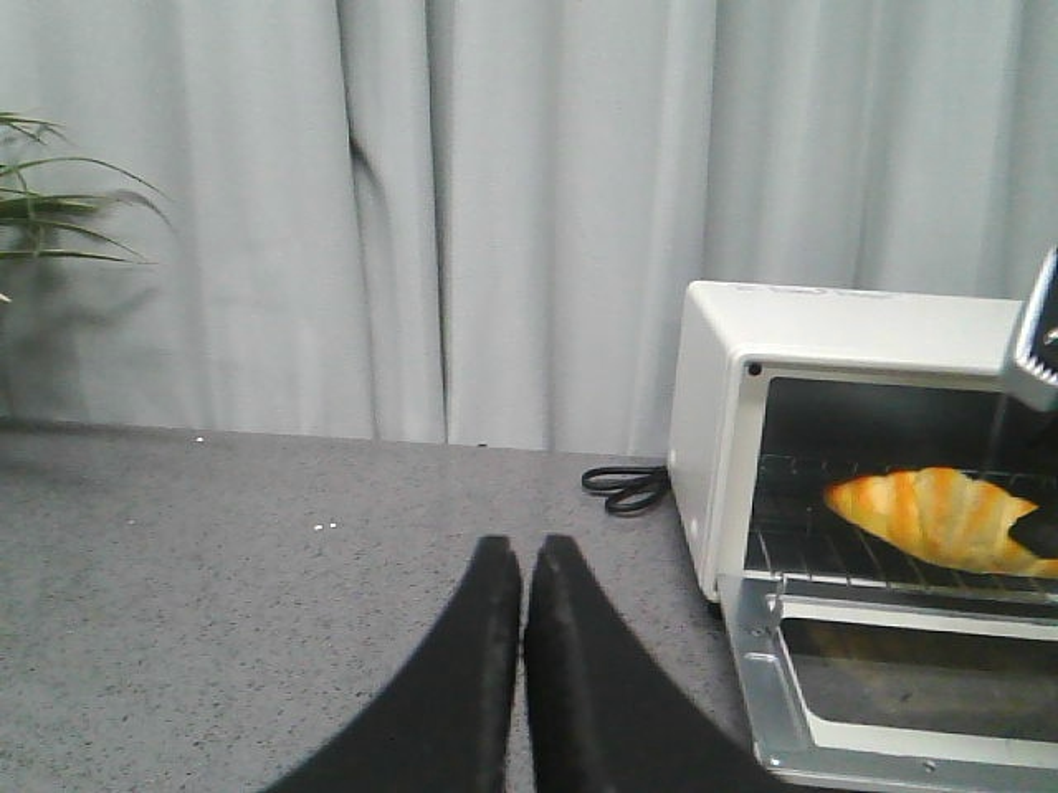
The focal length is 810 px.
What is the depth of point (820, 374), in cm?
49.6
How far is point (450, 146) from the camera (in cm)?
73.8
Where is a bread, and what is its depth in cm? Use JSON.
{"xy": [949, 519], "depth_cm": 48.9}
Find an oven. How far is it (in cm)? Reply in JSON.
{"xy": [898, 669], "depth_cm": 52.6}
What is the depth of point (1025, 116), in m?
0.72
